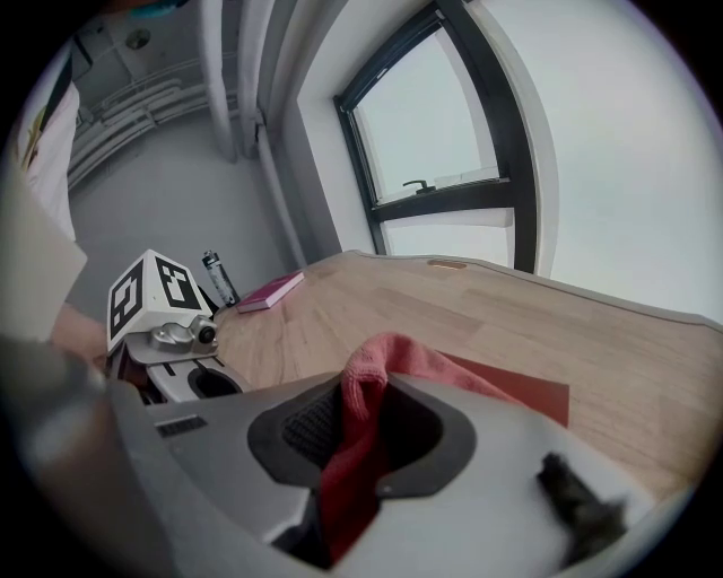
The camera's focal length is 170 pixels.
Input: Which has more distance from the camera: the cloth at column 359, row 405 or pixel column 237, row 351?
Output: pixel column 237, row 351
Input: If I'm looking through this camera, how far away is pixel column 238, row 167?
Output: 55.3 inches
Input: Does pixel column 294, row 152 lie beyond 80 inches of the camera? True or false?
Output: false
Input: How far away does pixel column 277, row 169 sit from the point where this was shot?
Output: 52.9 inches
